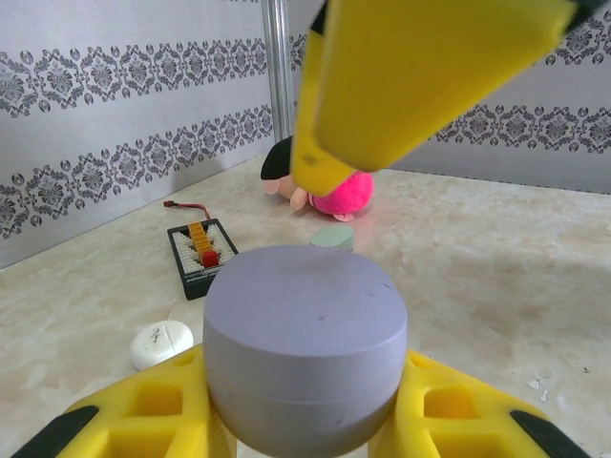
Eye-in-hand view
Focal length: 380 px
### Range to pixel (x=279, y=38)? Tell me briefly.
From where the picture was taken, pixel (x=279, y=38) is about 782 millimeters away.

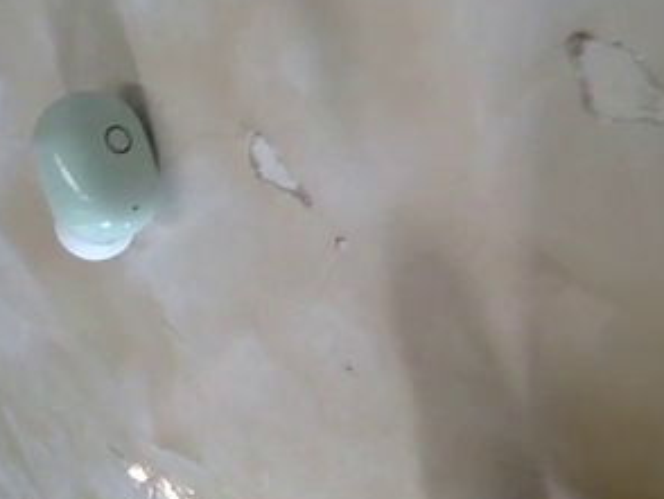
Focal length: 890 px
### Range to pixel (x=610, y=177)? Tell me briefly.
From where the picture was taken, pixel (x=610, y=177) is about 78 millimeters away.

